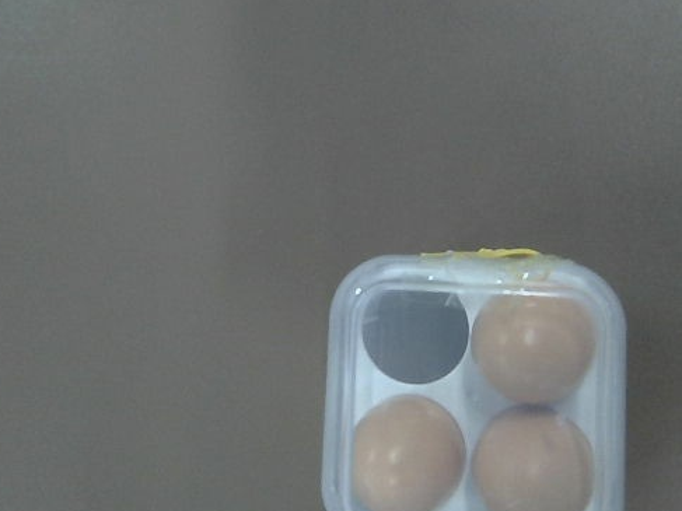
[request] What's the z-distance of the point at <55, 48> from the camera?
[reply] about 35.8 centimetres
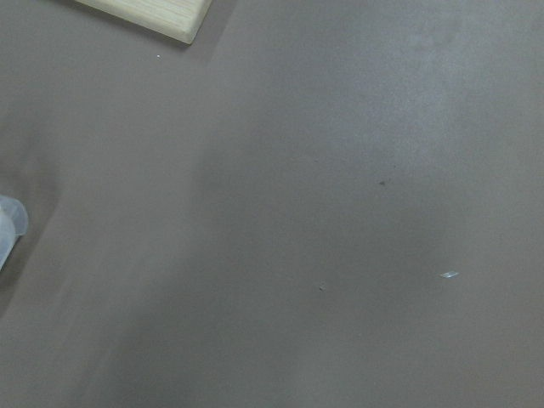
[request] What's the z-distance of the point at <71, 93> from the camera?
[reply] about 32.7 centimetres
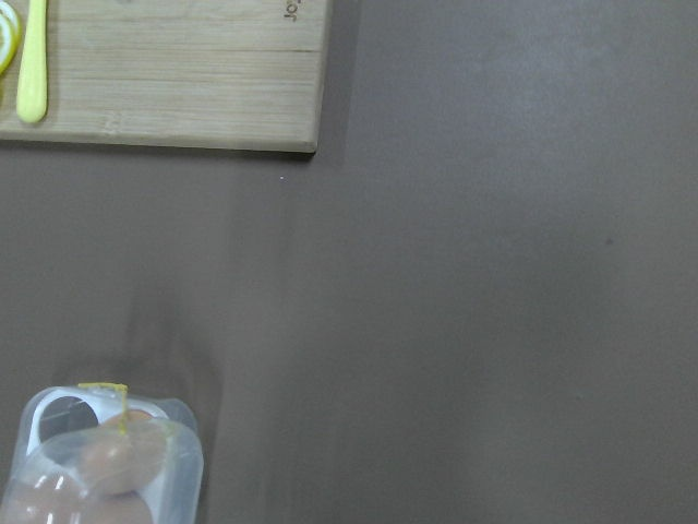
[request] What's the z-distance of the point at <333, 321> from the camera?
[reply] about 32.7 centimetres
